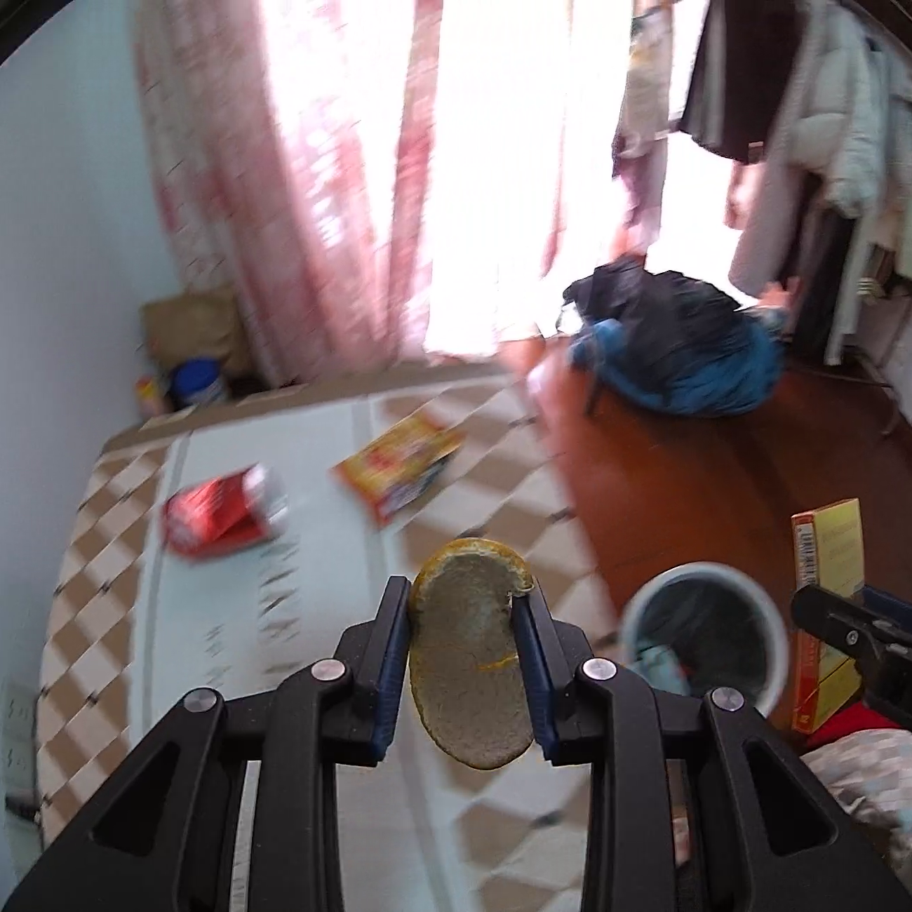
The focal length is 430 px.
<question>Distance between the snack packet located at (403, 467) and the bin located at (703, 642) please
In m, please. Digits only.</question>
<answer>0.562</answer>
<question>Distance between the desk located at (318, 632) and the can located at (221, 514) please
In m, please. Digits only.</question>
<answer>0.129</answer>
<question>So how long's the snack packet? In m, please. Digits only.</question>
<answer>0.109</answer>
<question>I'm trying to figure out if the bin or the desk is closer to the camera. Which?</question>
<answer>desk</answer>
